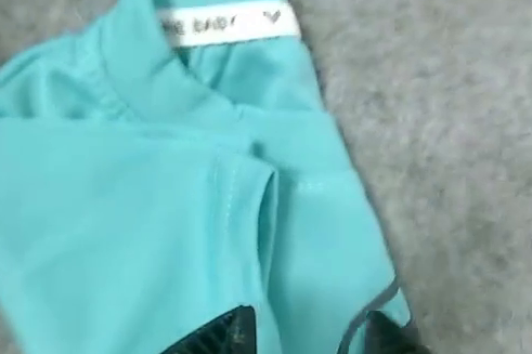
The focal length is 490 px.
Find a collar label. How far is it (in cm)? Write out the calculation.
Location: (225, 24)
Edge pixels: (165, 29), (295, 17)
Span in the image = √((295 − 165)² + (29 − 17)²) = 131 px
Real span ≈ 4.2 cm
Distance from the camera = focal length × real span ÷ span in the image = 490 × 4.2 ÷ 131 = 15.7 cm
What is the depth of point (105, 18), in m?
0.151
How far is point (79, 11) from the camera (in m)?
0.149
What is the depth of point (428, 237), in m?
0.185
